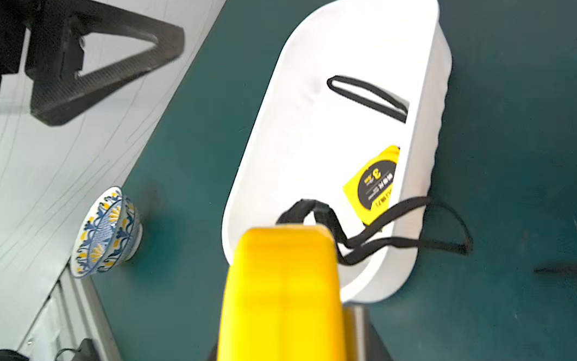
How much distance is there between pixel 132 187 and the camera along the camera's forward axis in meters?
0.622

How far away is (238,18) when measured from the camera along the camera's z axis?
62.1 cm

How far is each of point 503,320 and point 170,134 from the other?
1.732ft

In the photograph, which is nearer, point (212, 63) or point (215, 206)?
point (215, 206)

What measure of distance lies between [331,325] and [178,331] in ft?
1.262

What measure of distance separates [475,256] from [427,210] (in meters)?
0.044

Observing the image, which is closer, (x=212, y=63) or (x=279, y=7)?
(x=279, y=7)

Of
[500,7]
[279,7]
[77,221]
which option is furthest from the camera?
[77,221]

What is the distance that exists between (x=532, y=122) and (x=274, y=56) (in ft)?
1.087

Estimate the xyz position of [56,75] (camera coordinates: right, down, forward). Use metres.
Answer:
(-0.105, -0.045, 0.161)

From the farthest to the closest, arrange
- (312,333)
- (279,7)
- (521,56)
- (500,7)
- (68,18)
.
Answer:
(279,7) → (500,7) → (521,56) → (68,18) → (312,333)

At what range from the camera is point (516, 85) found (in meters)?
0.271

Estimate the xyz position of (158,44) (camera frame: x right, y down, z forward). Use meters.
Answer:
(-0.065, -0.065, 0.178)

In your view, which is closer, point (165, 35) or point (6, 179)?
point (165, 35)

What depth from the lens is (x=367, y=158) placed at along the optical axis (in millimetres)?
331

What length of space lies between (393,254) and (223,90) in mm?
397

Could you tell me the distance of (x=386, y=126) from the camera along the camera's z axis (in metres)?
0.331

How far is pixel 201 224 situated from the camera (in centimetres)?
45.9

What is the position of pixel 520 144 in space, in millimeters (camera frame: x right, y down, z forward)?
(161, -24, 255)

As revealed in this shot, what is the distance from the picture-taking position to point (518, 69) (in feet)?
0.901

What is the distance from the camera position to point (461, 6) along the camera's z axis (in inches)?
12.94

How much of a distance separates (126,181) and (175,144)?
0.446 feet

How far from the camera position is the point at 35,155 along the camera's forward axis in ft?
1.939
